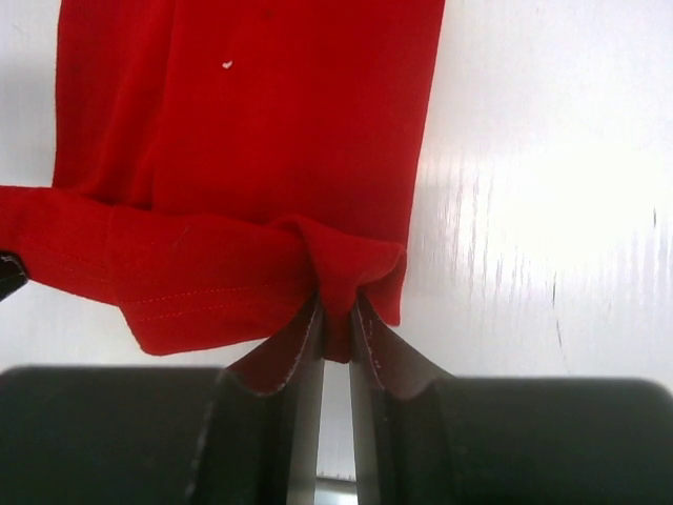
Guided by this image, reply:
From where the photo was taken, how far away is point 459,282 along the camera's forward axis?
0.582 feet

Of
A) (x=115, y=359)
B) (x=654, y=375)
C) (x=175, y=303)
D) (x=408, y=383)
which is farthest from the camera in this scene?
(x=115, y=359)

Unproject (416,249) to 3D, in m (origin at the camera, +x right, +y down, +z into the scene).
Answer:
(0.034, -0.004, 0.179)

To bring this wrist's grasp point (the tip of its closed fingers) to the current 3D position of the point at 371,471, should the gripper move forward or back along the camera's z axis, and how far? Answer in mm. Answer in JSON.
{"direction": "back", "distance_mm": 83}

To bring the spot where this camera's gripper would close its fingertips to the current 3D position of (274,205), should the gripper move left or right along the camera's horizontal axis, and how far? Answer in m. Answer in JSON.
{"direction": "left", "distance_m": 0.025}

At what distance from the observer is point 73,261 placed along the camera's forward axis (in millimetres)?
148

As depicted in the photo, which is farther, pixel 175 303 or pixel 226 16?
pixel 226 16

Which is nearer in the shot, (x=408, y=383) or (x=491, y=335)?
(x=408, y=383)

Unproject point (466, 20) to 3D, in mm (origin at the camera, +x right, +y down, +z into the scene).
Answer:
(54, -100, 171)

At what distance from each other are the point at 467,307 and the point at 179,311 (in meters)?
0.117

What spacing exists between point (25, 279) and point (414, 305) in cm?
15.5

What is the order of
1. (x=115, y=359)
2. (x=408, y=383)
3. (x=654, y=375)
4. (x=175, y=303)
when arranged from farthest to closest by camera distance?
(x=115, y=359) → (x=654, y=375) → (x=175, y=303) → (x=408, y=383)

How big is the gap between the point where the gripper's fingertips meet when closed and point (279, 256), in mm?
27

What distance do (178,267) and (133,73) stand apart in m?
0.105

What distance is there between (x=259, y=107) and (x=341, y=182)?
0.048m

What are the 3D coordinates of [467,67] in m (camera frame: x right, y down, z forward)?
(0.055, -0.080, 0.172)

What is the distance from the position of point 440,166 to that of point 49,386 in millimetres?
165

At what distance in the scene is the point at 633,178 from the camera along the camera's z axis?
166 millimetres

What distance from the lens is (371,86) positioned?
168 mm

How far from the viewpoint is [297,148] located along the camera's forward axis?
0.172m

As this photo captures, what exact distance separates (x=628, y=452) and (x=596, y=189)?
0.168 meters

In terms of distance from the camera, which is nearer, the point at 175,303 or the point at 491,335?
the point at 175,303

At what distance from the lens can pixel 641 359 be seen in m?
0.172

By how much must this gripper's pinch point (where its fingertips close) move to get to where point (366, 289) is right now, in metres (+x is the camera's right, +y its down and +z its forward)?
(0.012, -0.006, 0.002)

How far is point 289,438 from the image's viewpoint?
5.7 cm

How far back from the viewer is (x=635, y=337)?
17.1 centimetres

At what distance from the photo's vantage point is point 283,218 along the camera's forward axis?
15.2cm
